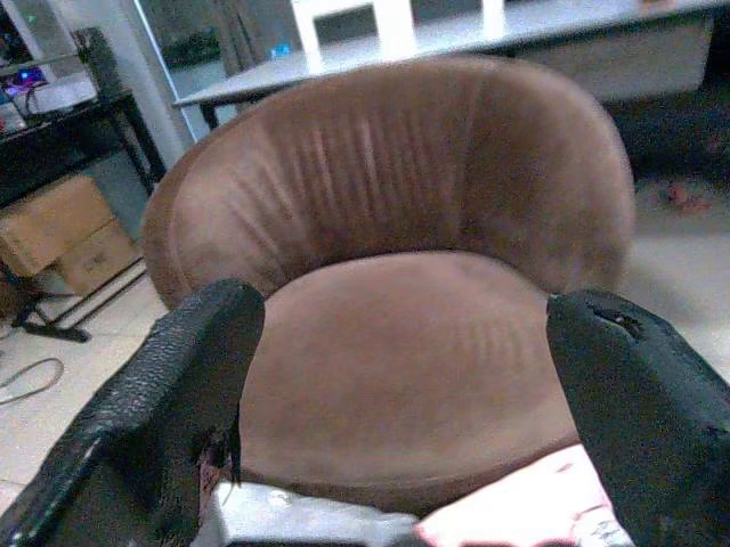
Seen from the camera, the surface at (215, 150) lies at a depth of 919 millimeters.
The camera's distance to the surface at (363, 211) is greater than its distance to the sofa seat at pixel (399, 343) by 263 millimeters.
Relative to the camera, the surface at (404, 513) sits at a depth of 592 millimeters.
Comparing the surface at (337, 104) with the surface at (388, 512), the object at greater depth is the surface at (337, 104).
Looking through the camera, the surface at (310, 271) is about 1015 millimeters away.
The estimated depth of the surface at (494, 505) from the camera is 532 millimeters.
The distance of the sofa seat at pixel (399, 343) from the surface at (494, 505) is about 259 millimeters.
